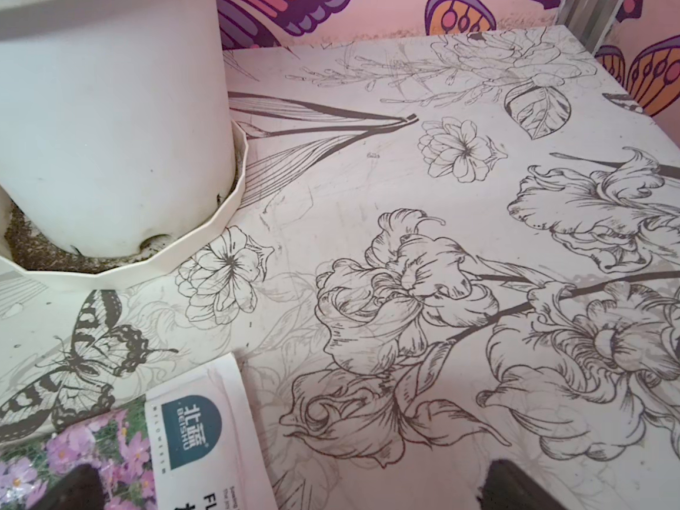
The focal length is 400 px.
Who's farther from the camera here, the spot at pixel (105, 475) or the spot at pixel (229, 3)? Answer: The spot at pixel (229, 3).
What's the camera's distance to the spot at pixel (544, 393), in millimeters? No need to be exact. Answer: Around 188 mm.
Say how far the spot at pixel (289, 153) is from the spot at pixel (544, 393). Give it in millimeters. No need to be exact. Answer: Around 200 mm.
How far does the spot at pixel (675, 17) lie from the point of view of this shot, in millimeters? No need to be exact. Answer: Around 348 mm.
